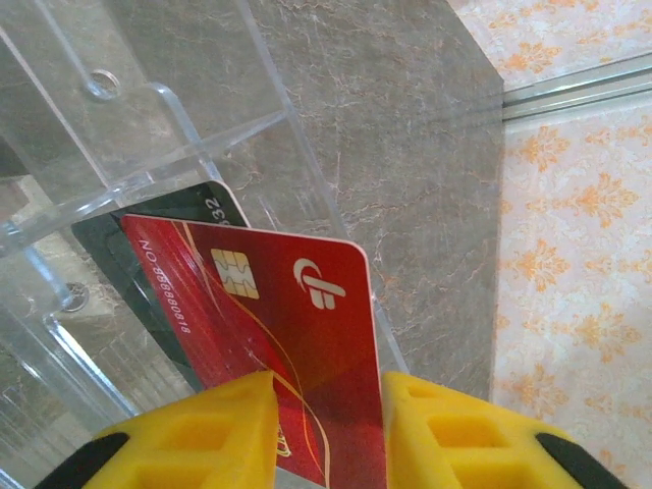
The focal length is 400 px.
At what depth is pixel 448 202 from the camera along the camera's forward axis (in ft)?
1.15

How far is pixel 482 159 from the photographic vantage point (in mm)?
415

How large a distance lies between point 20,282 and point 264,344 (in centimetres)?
9.0

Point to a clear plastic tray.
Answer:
(153,112)

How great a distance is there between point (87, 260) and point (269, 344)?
8.9 cm

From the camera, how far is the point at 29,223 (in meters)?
0.13

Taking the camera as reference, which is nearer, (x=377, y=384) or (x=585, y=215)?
(x=377, y=384)

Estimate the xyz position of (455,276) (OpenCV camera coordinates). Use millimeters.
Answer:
(114, 32, 359)

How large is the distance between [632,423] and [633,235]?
185 mm

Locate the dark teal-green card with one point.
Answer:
(210,203)

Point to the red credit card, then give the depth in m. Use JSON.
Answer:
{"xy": [296, 326], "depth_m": 0.079}

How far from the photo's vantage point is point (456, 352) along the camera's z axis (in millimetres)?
358

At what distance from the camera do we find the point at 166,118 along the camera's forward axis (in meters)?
0.16

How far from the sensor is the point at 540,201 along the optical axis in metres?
0.48

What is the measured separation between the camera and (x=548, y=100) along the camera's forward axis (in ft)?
1.54

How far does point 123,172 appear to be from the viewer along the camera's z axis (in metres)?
0.15

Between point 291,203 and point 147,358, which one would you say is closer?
point 147,358

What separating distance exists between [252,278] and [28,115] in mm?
105

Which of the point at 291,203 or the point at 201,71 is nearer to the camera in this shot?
the point at 201,71

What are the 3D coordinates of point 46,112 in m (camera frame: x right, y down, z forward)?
(-0.093, -0.042, 0.130)
